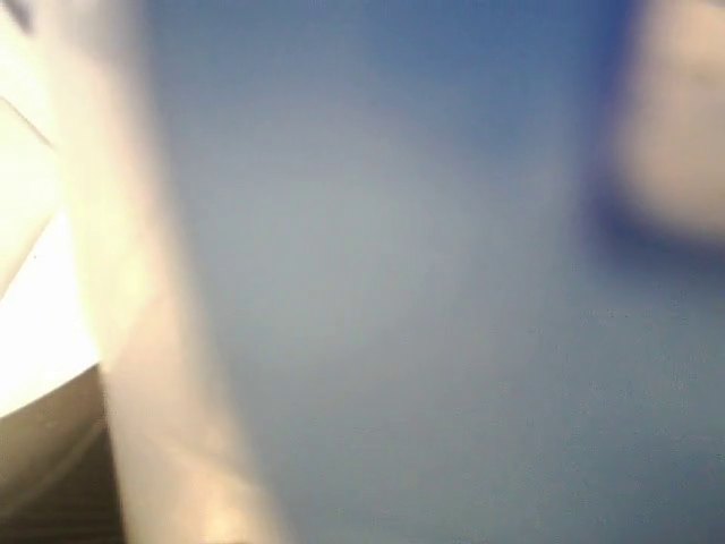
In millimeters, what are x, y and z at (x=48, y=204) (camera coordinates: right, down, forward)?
(-358, -49, 646)

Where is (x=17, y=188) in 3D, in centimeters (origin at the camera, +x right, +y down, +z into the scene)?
(-37.8, -6.5, 62.2)

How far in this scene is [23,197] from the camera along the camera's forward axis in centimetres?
62.2

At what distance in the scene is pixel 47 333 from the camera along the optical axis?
41.3 cm

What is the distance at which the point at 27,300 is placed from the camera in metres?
0.486

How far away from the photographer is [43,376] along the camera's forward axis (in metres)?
0.366

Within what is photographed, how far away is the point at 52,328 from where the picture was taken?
0.413 metres

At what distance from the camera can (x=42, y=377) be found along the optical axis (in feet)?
1.201

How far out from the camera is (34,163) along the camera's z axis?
0.658 meters

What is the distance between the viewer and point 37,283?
19.81 inches

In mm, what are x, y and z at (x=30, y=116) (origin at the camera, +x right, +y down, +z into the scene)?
(-396, -157, 676)

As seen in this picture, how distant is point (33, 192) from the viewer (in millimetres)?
637
